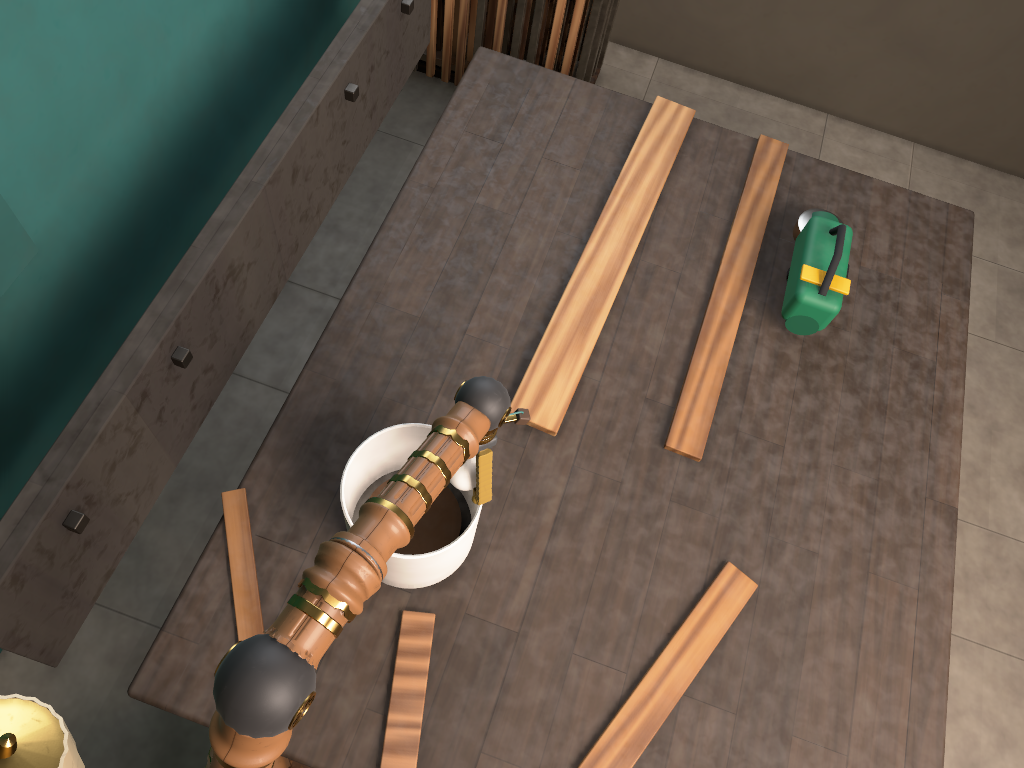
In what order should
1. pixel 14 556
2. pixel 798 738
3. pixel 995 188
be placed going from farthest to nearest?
pixel 995 188 → pixel 798 738 → pixel 14 556

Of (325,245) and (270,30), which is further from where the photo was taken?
(325,245)

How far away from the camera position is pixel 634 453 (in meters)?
2.03

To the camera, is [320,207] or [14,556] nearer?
[14,556]

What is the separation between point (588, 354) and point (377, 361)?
564 millimetres

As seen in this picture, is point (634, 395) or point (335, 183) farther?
point (335, 183)

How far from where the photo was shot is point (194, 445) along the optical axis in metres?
2.77

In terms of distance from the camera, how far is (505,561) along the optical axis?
73.28 inches

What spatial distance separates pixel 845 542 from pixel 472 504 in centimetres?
95.6

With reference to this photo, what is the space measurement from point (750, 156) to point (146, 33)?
1.83 m

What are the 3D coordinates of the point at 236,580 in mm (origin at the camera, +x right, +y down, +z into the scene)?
(-617, 440, 1757)

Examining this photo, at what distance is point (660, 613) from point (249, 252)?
51.68 inches

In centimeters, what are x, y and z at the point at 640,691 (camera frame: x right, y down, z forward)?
(28.6, 68.4, 174.4)

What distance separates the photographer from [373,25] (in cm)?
217.7

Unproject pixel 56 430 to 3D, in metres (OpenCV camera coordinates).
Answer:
(-1.325, 0.135, 2.281)

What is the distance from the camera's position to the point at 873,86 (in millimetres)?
3762

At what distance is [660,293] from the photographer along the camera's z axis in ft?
7.47

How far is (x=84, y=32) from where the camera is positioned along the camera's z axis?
72.57 inches

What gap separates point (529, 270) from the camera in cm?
226.1

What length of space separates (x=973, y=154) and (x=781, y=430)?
8.798 feet

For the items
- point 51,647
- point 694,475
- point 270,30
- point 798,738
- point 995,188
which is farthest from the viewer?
point 995,188

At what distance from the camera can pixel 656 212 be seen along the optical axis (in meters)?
2.42

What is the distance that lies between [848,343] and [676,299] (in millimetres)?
515
